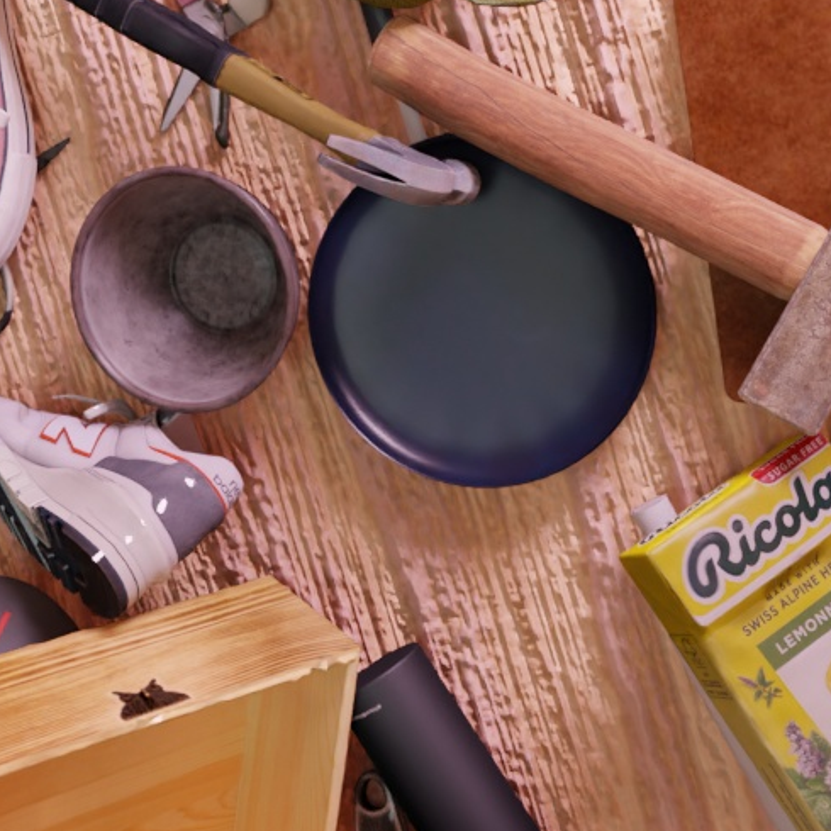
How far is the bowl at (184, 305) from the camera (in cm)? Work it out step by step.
Endpoints: (184, 167), (184, 413)
Physical size ≈ 14.7 cm
Apparent size = 413 - 167 = 246 px
Focal length ≈ 1560 px
Depth = focal length · physical size / apparent size = 1560 · 14.7 / 246 = 93.2 cm
